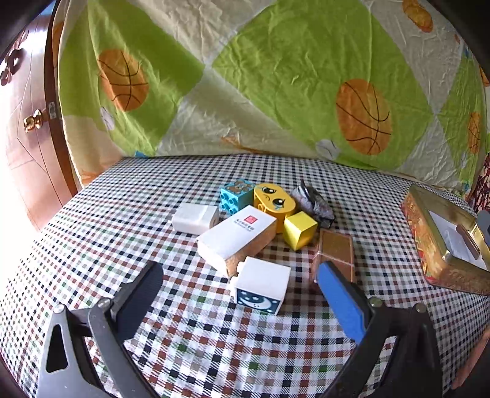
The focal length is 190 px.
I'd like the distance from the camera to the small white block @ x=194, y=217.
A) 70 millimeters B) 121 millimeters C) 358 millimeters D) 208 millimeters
D
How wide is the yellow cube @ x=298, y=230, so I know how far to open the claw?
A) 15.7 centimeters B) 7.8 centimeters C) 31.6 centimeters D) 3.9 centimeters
D
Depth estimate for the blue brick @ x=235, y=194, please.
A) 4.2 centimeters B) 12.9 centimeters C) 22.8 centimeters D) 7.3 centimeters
C
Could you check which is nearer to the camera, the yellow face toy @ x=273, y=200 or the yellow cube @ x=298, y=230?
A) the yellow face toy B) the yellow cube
B
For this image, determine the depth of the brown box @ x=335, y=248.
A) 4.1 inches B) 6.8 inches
B
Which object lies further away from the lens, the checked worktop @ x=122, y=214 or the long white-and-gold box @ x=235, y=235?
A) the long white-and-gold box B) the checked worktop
B
